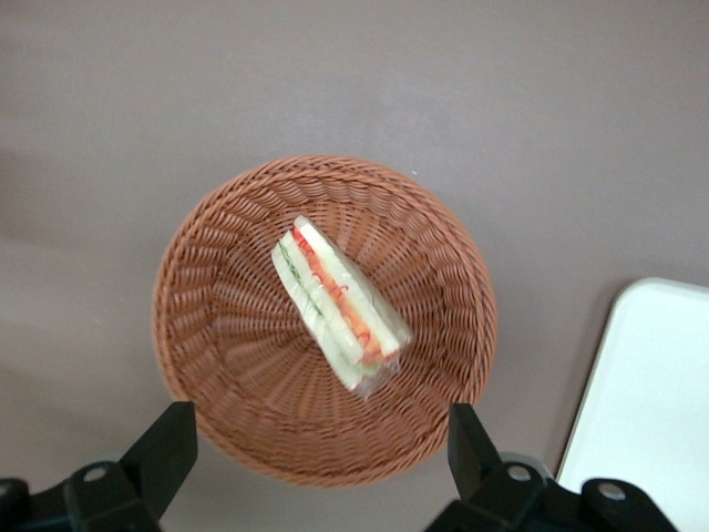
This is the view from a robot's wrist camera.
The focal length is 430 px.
Work out how far pixel (605, 94) is from the camera's viewpoint.
Pixel (605, 94) sits about 37.5 cm away.
Is pixel (399, 20) in excess of 30 cm from the lens? Answer yes or no.
yes
Find the distance between the basket at (222, 333) and the camera.
The camera is 41.2 cm from the basket at (222, 333).
Which is the far one, the sandwich at (338, 305) or pixel (293, 453)?
Pixel (293, 453) is farther.
